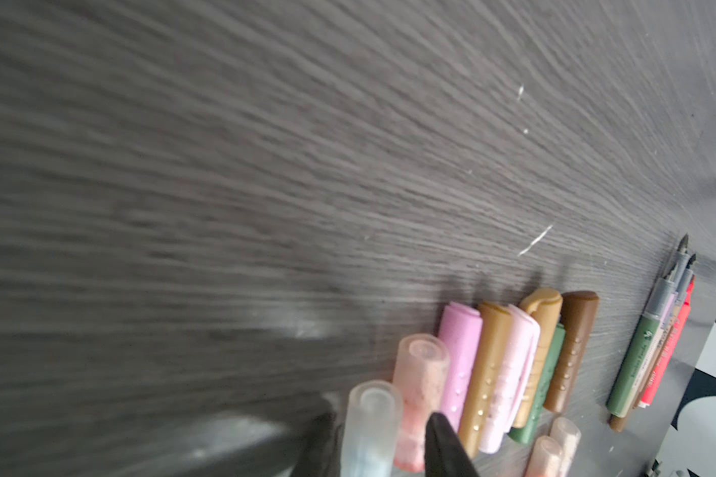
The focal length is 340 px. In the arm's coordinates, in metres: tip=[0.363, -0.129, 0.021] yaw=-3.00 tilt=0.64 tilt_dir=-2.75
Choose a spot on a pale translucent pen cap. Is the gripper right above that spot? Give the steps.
Pale translucent pen cap: at (373, 420)
Where the gripper would land: (377, 437)
Offset right in the image ≈ -0.001 m
Offset up in the image ≈ 0.006 m
Image right, in the arm's axes = (cos(yaw), sin(yaw)) = (cos(-3.00), sin(-3.00)) = (-0.990, -0.141)
Image up, in the arm's axes = (-sin(yaw), cos(yaw)) = (0.141, -0.990)
Move = offset right * image right + offset up * image up = -0.001 * (-0.990, -0.141) + 0.006 * (0.141, -0.990) = (0.002, -0.006) m
Goal = tip + move = (0.363, -0.129) + (0.002, -0.006) = (0.365, -0.135) m
Length of the move = sqrt(0.002^2 + (-0.006)^2) = 0.006 m
Lined up (within 0.02 m)? 0.006 < 0.02, so yes
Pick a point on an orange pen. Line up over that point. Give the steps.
Orange pen: at (545, 458)
Where the gripper would land: (377, 437)
Offset right in the image ≈ 0.128 m
Offset up in the image ≈ -0.100 m
Image right, in the arm's axes = (cos(yaw), sin(yaw)) = (cos(-3.00), sin(-3.00)) = (-0.990, -0.141)
Image up, in the arm's axes = (-sin(yaw), cos(yaw)) = (0.141, -0.990)
Move = offset right * image right + offset up * image up = 0.128 * (-0.990, -0.141) + (-0.100) * (0.141, -0.990) = (-0.141, 0.081) m
Goal = tip + move = (0.363, -0.129) + (-0.141, 0.081) = (0.222, -0.048) m
Length of the move = sqrt((-0.141)^2 + 0.081^2) = 0.163 m
Lined up before moving (within 0.02 m)? 0.163 >= 0.02, so no
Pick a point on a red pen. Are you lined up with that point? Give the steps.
Red pen: at (687, 306)
Where the gripper would land: (377, 437)
Offset right in the image ≈ 0.343 m
Offset up in the image ≈ -0.071 m (as if seen from straight overhead; perspective puts the point's pixel above the landing spot)
Image right, in the arm's axes = (cos(yaw), sin(yaw)) = (cos(-3.00), sin(-3.00)) = (-0.990, -0.141)
Image up, in the arm's axes = (-sin(yaw), cos(yaw)) = (0.141, -0.990)
Move = offset right * image right + offset up * image up = 0.343 * (-0.990, -0.141) + (-0.071) * (0.141, -0.990) = (-0.350, 0.022) m
Goal = tip + move = (0.363, -0.129) + (-0.350, 0.022) = (0.013, -0.107) m
Length of the move = sqrt((-0.350)^2 + 0.022^2) = 0.351 m
Lined up (within 0.02 m)? 0.351 >= 0.02, so no
